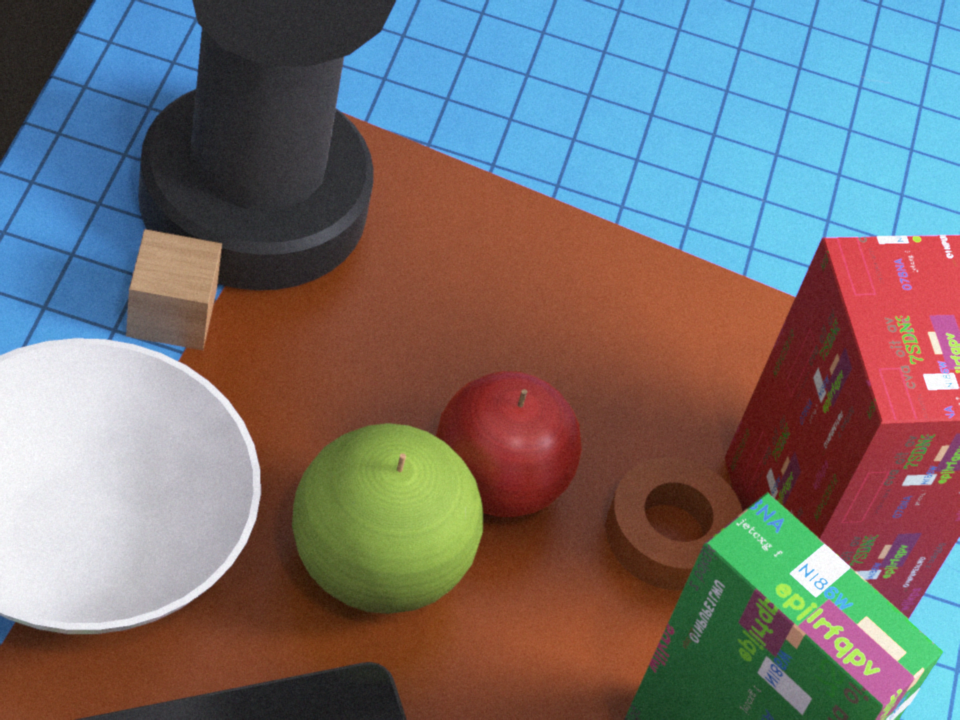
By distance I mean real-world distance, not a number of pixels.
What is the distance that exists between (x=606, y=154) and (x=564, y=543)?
243mm

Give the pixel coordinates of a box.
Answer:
[865,410]

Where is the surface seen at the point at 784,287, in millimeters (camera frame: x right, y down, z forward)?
(153, -37, 1135)

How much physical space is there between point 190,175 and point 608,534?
26.1 cm

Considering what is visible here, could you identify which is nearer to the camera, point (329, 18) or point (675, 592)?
point (329, 18)

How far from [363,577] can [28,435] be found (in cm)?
17.0

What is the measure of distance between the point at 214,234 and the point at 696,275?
24.6 cm

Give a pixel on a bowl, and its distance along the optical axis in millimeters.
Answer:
[115,485], 995 millimeters

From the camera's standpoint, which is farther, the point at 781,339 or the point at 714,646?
the point at 781,339

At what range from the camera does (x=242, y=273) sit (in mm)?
1063

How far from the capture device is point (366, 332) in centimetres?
107.4

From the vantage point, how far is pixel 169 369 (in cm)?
98.8

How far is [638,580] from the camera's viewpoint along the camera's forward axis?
3.331 ft

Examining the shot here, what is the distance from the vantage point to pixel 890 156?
1.20m

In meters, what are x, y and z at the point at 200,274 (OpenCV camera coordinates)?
(-0.128, -0.039, 1.032)

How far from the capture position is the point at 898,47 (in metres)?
1.26

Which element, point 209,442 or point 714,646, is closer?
point 714,646

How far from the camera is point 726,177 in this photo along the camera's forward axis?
46.24 inches

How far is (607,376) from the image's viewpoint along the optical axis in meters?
1.08
